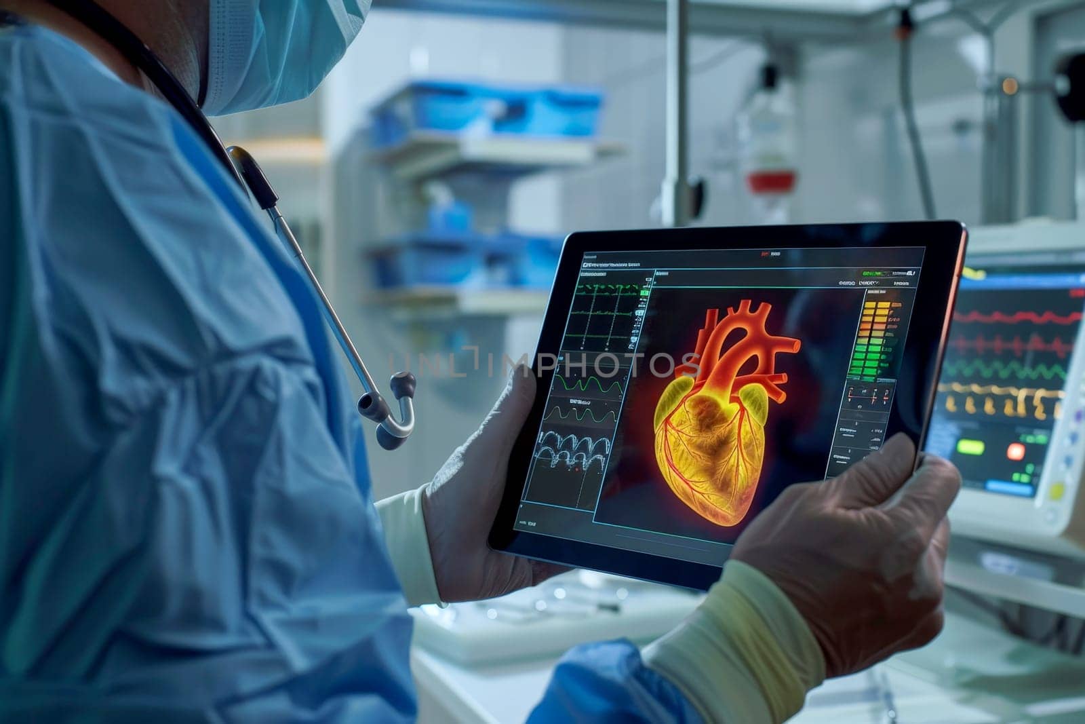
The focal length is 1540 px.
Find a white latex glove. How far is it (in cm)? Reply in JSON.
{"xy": [862, 554], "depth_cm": 84.6}
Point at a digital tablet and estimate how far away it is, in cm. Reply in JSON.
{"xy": [719, 385], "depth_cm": 96.1}
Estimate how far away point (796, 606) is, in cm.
85.0
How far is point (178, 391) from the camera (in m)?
0.745
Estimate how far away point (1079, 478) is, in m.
1.145
